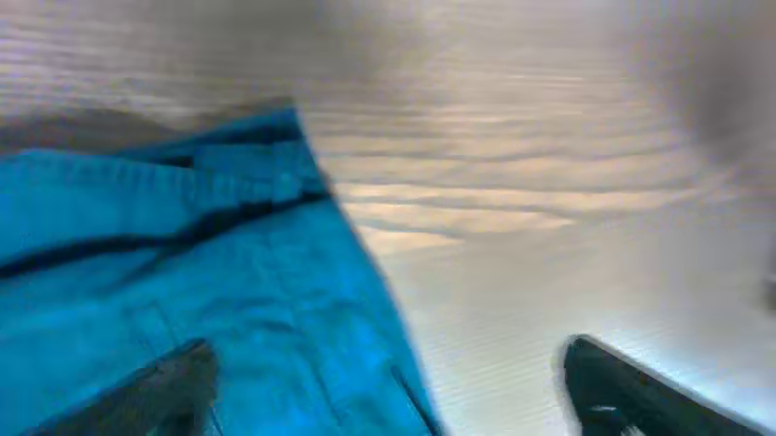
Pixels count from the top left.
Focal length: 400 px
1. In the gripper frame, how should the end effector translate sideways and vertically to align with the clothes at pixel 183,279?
0.105 m left and 0.043 m down
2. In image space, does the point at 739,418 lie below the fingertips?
Yes
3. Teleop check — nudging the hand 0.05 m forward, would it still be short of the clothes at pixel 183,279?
Yes
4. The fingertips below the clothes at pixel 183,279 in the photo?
Yes
